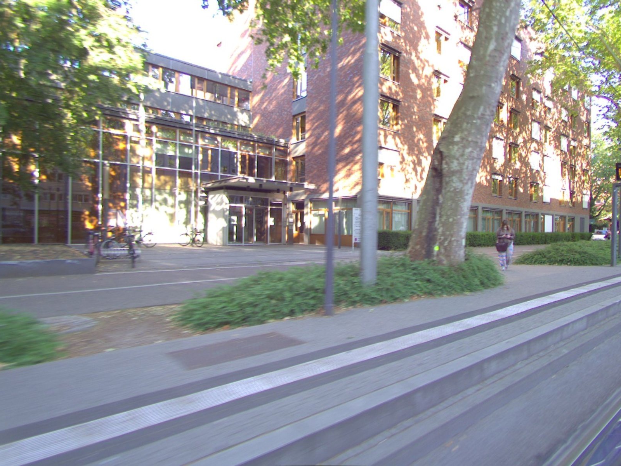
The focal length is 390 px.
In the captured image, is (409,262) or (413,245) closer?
(409,262)

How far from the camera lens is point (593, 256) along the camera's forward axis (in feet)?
45.8

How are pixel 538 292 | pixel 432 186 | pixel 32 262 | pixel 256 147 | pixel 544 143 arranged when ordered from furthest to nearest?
1. pixel 544 143
2. pixel 256 147
3. pixel 32 262
4. pixel 432 186
5. pixel 538 292

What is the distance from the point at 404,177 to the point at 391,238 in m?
5.48

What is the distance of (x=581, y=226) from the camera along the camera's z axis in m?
46.8

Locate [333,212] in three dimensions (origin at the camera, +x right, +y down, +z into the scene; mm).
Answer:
(324, -270, 5298)

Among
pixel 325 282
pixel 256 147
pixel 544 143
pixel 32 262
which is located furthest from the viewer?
pixel 544 143

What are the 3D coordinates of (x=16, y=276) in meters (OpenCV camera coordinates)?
(-7.06, 1.00, 9.49)

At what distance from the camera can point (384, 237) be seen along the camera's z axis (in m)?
21.4

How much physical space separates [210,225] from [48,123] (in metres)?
10.9

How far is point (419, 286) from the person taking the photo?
6.67 meters

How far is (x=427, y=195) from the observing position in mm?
8237

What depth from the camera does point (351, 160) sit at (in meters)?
23.5

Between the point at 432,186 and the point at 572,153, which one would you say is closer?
the point at 432,186

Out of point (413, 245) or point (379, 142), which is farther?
point (413, 245)

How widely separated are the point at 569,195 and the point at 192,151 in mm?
42415

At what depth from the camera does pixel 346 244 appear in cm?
2407

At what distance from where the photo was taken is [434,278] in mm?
7054

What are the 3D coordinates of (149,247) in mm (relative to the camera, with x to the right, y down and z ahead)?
(-8038, 674, 19511)

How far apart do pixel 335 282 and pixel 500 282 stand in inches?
170

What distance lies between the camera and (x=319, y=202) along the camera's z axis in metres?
26.6

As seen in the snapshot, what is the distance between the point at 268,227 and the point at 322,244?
7477 millimetres

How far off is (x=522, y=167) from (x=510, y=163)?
269cm
